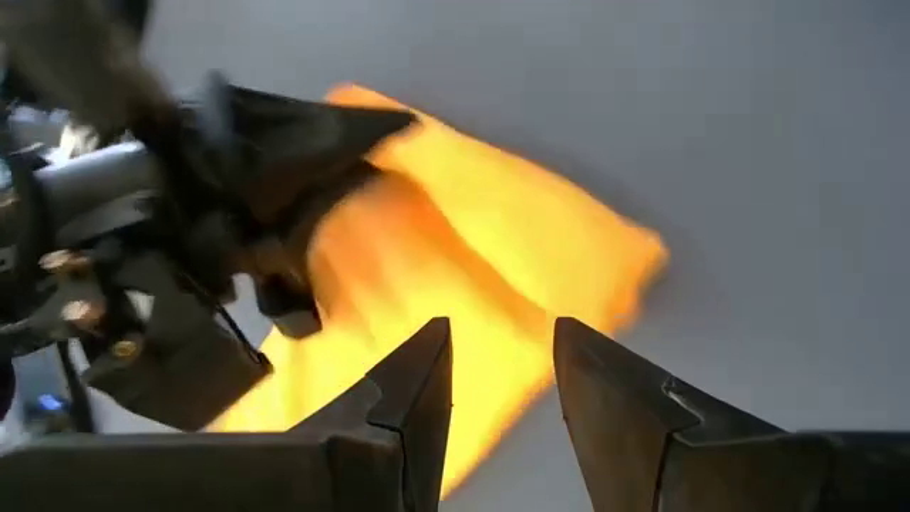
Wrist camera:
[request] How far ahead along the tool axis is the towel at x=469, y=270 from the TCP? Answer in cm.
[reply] Approximately 8.0 centimetres
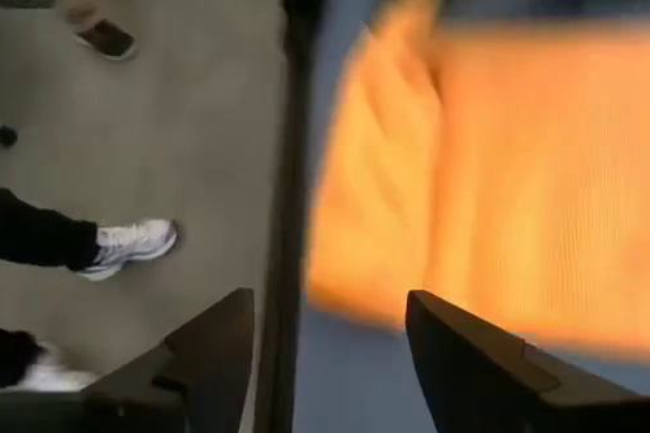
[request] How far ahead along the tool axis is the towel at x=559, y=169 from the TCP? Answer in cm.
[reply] Approximately 8.9 centimetres
